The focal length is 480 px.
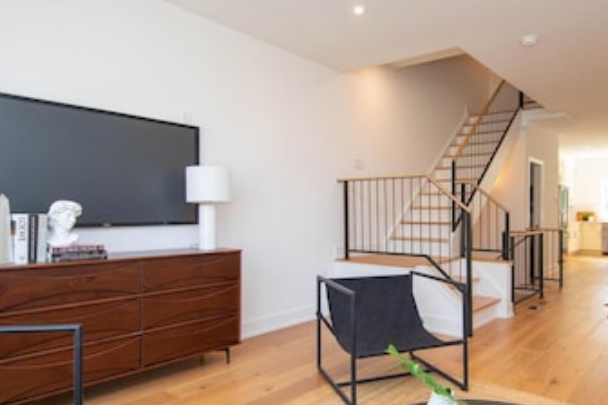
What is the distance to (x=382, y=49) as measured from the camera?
4516mm

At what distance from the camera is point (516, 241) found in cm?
606

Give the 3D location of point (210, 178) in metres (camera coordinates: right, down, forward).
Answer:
(-0.64, -0.17, 3.58)

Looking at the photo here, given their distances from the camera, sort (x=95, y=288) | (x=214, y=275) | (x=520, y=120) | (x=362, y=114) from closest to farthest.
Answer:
1. (x=95, y=288)
2. (x=214, y=275)
3. (x=362, y=114)
4. (x=520, y=120)

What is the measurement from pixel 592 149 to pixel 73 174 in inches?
440

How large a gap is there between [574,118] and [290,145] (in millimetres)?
5010

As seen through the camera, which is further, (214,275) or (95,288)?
(214,275)

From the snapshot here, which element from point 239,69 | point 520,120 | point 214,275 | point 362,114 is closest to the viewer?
point 214,275

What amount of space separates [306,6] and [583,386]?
10.8 feet

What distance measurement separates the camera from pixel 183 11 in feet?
12.9

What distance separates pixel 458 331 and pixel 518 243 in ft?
8.04

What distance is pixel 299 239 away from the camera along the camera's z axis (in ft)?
15.8

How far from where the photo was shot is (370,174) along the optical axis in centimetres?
578

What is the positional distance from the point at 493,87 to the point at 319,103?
5.65 meters

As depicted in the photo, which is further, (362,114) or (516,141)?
(516,141)

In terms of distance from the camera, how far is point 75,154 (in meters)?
3.27

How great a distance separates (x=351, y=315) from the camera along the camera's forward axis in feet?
8.55

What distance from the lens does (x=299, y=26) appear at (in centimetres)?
407

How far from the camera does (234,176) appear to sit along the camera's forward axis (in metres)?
4.24

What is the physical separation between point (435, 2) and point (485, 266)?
2868 mm

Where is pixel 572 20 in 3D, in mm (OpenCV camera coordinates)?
(2141, -1441, 3570)

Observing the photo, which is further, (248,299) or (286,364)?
(248,299)

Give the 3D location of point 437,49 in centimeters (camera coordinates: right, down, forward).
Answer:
(128, -143, 441)
